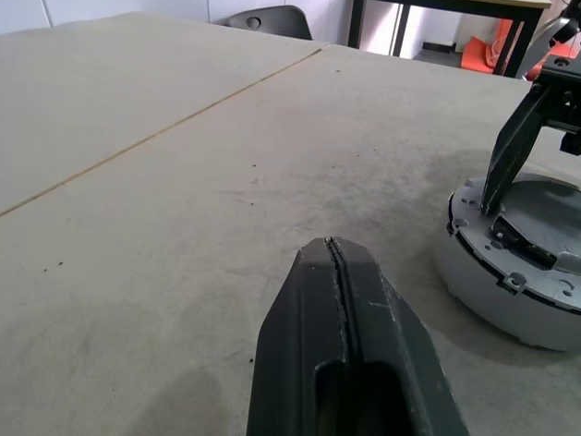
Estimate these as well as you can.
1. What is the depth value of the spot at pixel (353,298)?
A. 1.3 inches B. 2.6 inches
B
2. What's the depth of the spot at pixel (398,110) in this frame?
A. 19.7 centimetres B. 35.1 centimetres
B
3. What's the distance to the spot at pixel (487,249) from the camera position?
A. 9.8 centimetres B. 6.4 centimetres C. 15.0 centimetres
C
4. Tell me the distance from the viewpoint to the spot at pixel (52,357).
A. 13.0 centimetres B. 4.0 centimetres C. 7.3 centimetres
A
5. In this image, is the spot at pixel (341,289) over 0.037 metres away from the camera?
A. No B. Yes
B
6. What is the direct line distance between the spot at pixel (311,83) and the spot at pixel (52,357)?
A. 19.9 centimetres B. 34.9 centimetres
B
